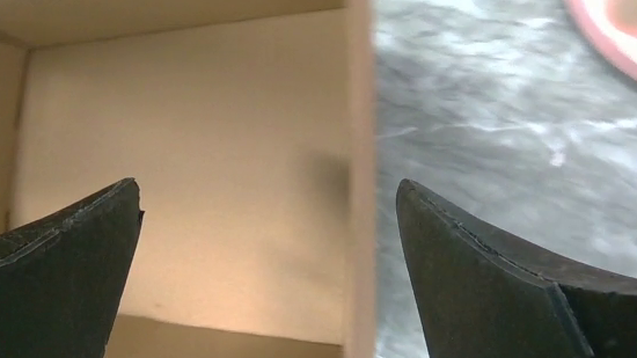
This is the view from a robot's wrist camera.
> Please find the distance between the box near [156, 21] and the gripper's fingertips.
18.9 cm.
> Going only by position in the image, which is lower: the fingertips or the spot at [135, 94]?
The fingertips.
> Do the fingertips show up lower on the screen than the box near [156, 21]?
Yes.
